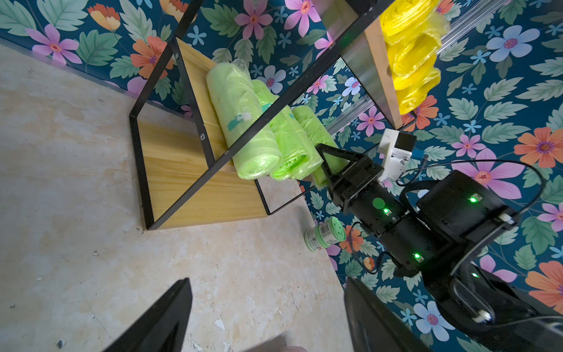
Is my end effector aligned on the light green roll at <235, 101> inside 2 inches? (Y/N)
N.
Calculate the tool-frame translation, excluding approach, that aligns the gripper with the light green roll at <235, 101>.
41 millimeters to the left, 59 millimeters up.
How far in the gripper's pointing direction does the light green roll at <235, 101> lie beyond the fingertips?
Roughly 169 millimeters.
